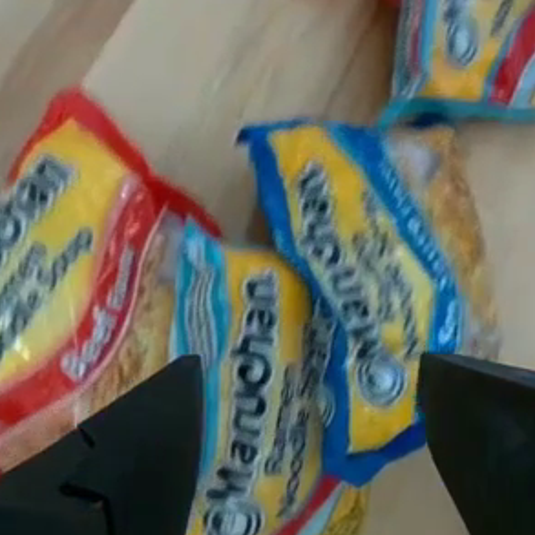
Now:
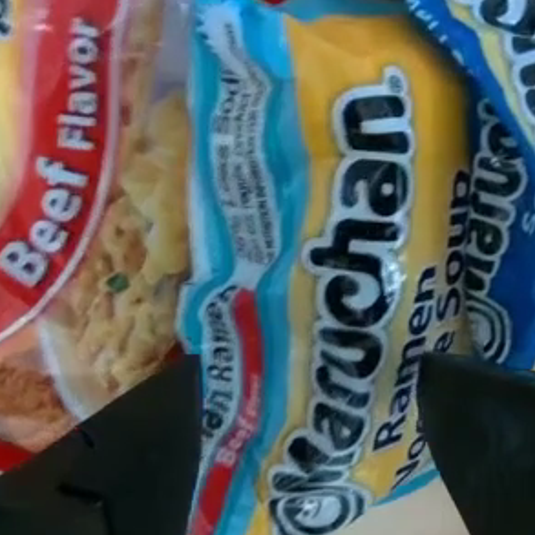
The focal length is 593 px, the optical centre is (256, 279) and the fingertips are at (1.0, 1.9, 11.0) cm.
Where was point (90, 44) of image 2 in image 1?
[129, 258]
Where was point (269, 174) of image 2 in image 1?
[212, 314]
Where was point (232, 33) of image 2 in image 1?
[200, 251]
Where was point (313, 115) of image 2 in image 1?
[233, 287]
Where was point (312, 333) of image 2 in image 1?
[230, 395]
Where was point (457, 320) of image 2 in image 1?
[311, 400]
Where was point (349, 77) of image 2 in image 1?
[250, 271]
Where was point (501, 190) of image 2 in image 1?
[324, 331]
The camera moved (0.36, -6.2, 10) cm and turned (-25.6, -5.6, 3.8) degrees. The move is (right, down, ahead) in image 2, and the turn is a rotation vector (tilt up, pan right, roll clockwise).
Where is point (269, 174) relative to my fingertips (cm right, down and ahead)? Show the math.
In image 1: (212, 314)
Lens distortion: small
Without the rotation = (212, 314) rotated by (25.6, 5.6, -3.8) degrees = (263, 38)
Shift in y = 38 − 174 = -136 px
Pixels from centre = 38 − 279 = -241 px
Depth = (focal length × move down − pixels from centre × move ahead) ÷ shift = (593 × (-6.2) − (-241) × 10) ÷ (-136) = (-3676.6 − (-2410)) ÷ (-136) = -1266.6 ÷ (-136) = 9.3 cm
Right of the camera = (x − centre x) × depth ÷ focal length = (269 − 256) × 9.3 ÷ 593 = 0.2 cm
Down from the camera = (y − centre y) × depth ÷ focal length = (174 − 279) × 9.3 ÷ 593 = -1.6 cm
From the fingertips = (right, down, depth) − fingertips = (0.2, -1.6, 9.3) − (1.0, 1.9, 11.0) = (-0.8, -3.5, -1.7) cm
Would the fingertips close on that exact spot? no
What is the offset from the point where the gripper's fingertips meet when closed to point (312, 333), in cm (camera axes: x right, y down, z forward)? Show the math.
In image 1: (230, 395)
Lens distortion: small
Without the rotation = (230, 395) rotated by (25.6, 5.6, -3.8) degrees = (288, 125)
Shift in y = 125 − 333 = -208 px
Pixels from centre = 125 − 279 = -154 px
Depth = (focal length × move down − pixels from centre × move ahead) ÷ shift = (593 × (-6.2) − (-154) × 10) ÷ (-208) = (-3676.6 − (-1540)) ÷ (-208) = -2136.6 ÷ (-208) = 10.3 cm
Right of the camera = (x − centre x) × depth ÷ focal length = (312 − 256) × 10.3 ÷ 593 = 1.0 cm
Down from the camera = (y − centre y) × depth ÷ focal length = (333 − 279) × 10.3 ÷ 593 = 0.9 cm
From the fingertips = (right, down, depth) − fingertips = (1.0, 0.9, 10.3) − (1.0, 1.9, 11.0) = (0.0, -1.0, -0.7) cm
Would the fingertips close on that exact spot? maybe
